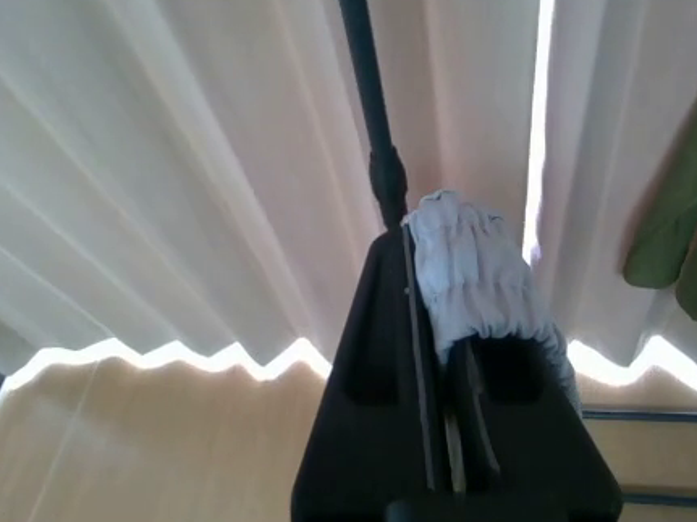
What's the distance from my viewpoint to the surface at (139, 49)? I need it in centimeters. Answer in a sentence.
The camera is 57.8 cm from the surface at (139, 49).
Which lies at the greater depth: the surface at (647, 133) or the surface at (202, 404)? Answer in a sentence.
The more distant is the surface at (202, 404).
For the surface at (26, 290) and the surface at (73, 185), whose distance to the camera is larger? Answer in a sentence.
The surface at (26, 290) is farther.
